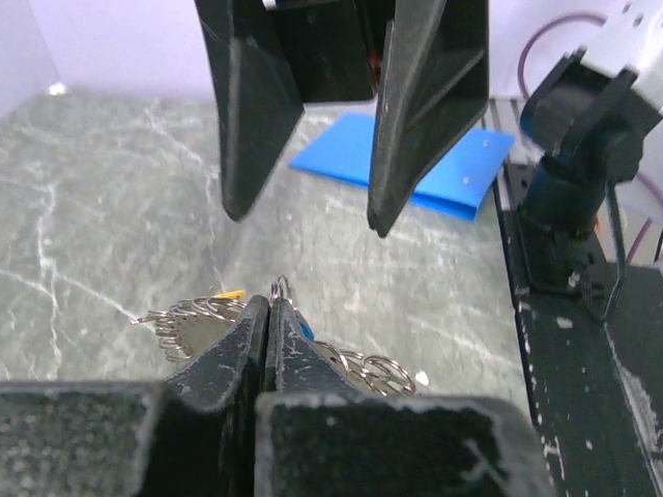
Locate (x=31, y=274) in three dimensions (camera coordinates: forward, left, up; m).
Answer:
(0.400, 0.287, -0.025)

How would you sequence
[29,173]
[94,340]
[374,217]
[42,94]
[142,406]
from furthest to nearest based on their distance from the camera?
[42,94] → [29,173] → [94,340] → [374,217] → [142,406]

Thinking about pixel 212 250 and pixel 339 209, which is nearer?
pixel 212 250

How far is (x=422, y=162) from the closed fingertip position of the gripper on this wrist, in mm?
75

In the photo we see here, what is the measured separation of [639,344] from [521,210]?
158 millimetres

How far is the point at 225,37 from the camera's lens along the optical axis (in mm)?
164

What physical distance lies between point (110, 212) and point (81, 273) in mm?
95

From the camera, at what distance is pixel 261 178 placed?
0.612ft

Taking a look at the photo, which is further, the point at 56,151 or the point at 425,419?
the point at 56,151

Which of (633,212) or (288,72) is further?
(633,212)

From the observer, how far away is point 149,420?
3.2 cm

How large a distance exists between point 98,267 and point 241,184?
0.995ft

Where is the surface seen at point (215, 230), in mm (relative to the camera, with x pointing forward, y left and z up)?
(453, 120, 19)

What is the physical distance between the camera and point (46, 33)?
2.304ft

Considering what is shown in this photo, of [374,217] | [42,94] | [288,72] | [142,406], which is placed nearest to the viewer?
[142,406]

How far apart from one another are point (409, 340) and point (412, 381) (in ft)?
0.139

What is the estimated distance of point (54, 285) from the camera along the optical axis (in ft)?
1.282

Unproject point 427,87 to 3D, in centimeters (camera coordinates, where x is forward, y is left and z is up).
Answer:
(15.8, -3.3, 5.6)

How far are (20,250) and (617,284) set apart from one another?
1.800 ft

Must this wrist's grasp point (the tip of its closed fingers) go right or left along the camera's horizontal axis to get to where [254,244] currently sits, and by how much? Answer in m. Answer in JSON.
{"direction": "left", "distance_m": 0.057}

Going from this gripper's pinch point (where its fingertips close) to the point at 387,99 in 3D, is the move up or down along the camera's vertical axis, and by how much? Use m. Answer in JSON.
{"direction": "up", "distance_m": 0.065}

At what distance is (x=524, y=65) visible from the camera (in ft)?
2.137

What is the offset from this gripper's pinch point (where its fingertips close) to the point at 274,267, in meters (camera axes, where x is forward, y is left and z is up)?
(0.266, 0.034, 0.001)

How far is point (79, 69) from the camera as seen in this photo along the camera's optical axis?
73.8 centimetres

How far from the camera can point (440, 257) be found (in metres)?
0.430

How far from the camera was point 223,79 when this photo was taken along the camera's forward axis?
0.548 ft

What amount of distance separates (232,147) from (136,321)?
25.1 cm
